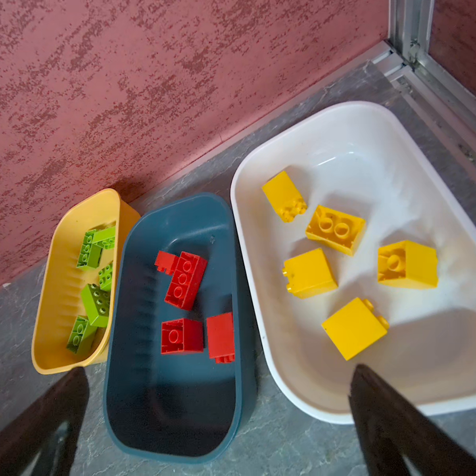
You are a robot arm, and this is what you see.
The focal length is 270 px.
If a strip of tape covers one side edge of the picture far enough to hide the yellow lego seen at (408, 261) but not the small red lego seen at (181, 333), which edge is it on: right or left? right
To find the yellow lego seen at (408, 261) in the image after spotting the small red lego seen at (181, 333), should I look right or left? right
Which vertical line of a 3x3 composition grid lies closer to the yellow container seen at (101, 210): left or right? left
